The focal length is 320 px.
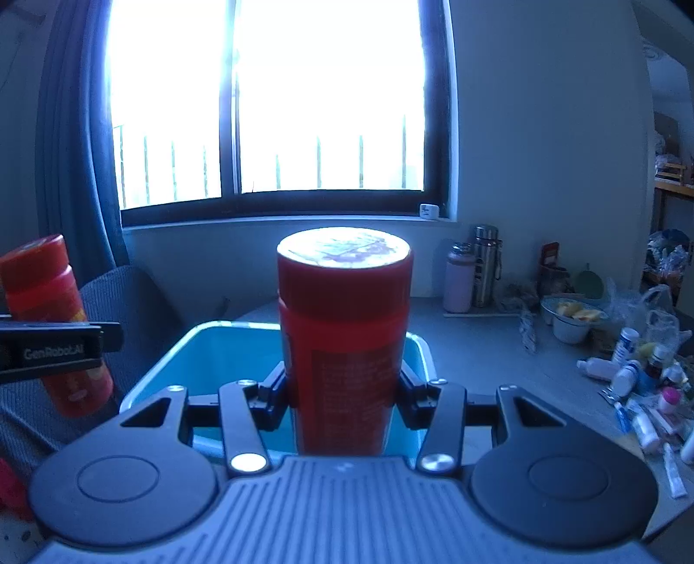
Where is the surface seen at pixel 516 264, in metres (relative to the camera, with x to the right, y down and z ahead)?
(0.527, -0.092, 0.898)

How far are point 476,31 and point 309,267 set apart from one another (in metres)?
1.028

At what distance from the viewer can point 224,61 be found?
819mm

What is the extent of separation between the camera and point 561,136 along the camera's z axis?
2.412ft

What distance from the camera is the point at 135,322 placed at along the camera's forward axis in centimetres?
85.4

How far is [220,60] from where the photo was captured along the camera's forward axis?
816mm

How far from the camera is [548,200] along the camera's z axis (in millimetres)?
815

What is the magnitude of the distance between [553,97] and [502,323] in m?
0.721

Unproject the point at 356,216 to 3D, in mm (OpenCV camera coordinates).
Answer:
(29, -229, 936)

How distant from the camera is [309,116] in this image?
0.957m

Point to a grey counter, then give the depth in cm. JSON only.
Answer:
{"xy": [477, 346], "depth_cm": 69.0}

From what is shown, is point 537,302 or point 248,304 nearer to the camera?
point 537,302

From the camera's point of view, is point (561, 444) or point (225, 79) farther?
point (225, 79)

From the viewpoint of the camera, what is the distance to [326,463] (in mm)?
55

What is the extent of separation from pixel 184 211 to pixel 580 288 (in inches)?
53.93

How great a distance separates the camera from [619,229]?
2.648 feet

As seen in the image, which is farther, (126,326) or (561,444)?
(126,326)

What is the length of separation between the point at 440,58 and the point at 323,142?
1.631 ft
